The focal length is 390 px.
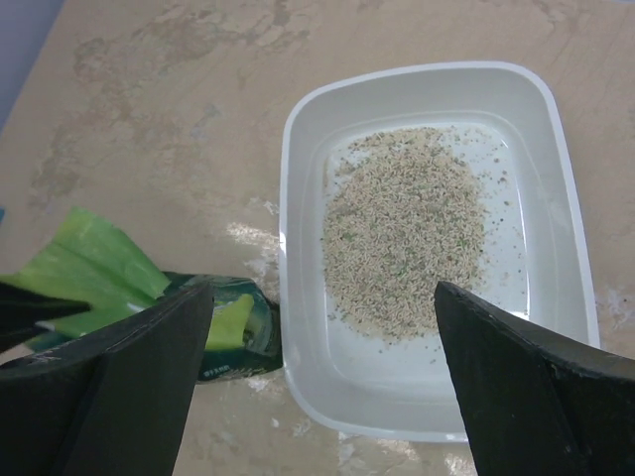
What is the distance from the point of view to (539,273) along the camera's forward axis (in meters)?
0.41

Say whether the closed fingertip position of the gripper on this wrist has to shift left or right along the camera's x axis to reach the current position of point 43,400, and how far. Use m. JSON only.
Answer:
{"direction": "left", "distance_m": 0.044}

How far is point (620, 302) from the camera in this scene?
15.41 inches

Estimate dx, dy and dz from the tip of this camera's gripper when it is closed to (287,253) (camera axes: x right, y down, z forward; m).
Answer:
(-0.037, -0.009, 0.240)

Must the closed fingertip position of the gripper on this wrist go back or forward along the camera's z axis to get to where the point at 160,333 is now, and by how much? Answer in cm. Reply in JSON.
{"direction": "back", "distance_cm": 4.5}

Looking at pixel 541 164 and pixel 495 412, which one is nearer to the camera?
pixel 495 412

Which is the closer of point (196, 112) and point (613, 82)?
point (613, 82)

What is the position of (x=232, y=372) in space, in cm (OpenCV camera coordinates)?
(-8.4, 11.6, 35.3)

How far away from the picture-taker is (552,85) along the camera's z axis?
1.488 ft

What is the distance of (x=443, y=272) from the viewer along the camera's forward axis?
1.394ft

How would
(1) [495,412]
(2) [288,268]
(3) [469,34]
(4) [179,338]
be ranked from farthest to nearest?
1. (3) [469,34]
2. (2) [288,268]
3. (4) [179,338]
4. (1) [495,412]

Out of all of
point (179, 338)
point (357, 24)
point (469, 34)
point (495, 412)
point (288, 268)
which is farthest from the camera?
point (357, 24)

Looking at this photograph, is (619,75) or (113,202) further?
(113,202)

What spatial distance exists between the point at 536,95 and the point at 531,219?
128 millimetres

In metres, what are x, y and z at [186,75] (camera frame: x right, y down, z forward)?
(-0.203, -0.245, 0.565)

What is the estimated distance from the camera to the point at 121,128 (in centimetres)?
56.8

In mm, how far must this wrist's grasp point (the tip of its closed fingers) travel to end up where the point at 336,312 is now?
302

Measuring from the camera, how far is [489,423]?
0.10m

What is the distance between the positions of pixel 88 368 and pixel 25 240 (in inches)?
24.59

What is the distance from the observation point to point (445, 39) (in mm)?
494

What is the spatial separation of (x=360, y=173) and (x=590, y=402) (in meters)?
0.43

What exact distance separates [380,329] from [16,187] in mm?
580

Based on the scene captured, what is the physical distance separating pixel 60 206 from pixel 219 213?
0.838 feet

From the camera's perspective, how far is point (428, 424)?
34.4cm

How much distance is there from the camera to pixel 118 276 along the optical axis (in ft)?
0.98

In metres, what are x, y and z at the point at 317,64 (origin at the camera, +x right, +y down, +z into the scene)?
(-0.011, -0.242, 0.525)

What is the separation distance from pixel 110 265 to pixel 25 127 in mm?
481
